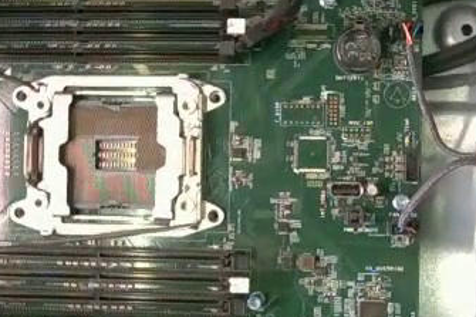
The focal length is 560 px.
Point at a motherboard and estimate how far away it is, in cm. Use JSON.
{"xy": [101, 202], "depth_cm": 26.4}
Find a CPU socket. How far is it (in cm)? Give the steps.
Position in the image: (114, 148)
Edge pixels: (26, 155), (202, 155)
Size in pixels = 202 - 26 = 176 px
True size ≈ 8.4 cm
Depth = focal length × true size / size in pixels = 560 × 8.4 / 176 = 26.7 cm
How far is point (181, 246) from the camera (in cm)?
26.4
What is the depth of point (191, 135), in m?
0.261
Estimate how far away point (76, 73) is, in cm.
26.8
